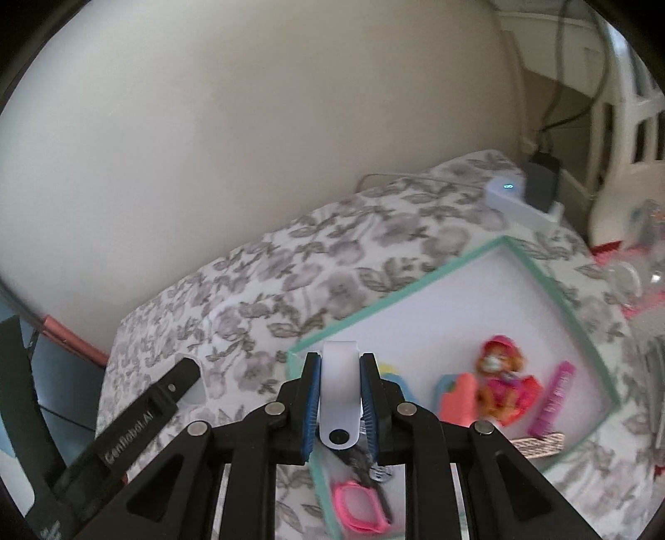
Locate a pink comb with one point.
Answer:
(554, 399)

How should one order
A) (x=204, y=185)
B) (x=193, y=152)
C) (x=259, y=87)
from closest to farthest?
(x=259, y=87), (x=193, y=152), (x=204, y=185)

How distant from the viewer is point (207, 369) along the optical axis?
1.240ft

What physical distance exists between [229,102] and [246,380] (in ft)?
1.477

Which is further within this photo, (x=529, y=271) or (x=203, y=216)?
(x=203, y=216)

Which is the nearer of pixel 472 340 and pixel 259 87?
pixel 472 340

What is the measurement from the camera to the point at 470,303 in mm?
251

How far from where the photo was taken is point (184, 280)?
587 millimetres

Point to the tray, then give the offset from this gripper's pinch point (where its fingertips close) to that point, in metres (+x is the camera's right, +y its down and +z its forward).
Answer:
[415, 287], offset (0.084, -0.043, 0.140)

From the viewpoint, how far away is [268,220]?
0.515m

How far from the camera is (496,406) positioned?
16.1 cm

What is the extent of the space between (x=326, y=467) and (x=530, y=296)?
11.19 inches

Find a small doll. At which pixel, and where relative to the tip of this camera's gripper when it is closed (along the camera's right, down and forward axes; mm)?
(498, 374), offset (135, 32, 48)

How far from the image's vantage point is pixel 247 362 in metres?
0.350

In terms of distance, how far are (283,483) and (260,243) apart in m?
0.427

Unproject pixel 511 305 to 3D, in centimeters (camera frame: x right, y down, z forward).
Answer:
(18.7, 1.3, 22.8)

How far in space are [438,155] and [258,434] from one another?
0.511 meters

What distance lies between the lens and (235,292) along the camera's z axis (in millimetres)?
443

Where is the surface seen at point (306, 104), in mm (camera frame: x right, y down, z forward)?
(-50, -314, 338)

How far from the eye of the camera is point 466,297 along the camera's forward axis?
25.7 centimetres
